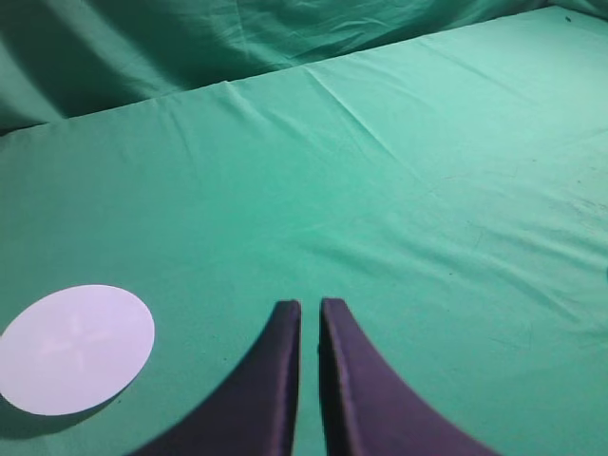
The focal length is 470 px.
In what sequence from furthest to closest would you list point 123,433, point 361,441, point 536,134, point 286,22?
1. point 286,22
2. point 536,134
3. point 123,433
4. point 361,441

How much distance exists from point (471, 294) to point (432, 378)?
91 mm

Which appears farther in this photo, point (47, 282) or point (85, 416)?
point (47, 282)

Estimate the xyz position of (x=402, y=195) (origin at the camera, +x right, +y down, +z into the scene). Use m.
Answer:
(0.107, -0.018, 0.507)

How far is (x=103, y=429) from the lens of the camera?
0.334 m

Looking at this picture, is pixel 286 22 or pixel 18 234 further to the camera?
pixel 286 22

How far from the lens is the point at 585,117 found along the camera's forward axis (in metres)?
0.603

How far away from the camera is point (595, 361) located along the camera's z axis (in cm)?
35.1

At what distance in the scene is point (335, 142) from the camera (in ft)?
1.941

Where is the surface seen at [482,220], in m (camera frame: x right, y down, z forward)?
(0.178, 0.009, 0.470)

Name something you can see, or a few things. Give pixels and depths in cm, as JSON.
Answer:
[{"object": "round white plate", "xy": [77, 349], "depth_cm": 37.7}]

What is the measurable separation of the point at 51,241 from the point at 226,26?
1.380 ft

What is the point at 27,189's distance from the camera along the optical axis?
0.555 m

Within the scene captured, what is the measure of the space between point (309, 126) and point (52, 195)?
322 millimetres

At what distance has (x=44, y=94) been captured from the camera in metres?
0.669

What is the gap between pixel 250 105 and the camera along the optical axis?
0.675 m

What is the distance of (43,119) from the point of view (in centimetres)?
67.3

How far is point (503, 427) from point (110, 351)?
295 mm
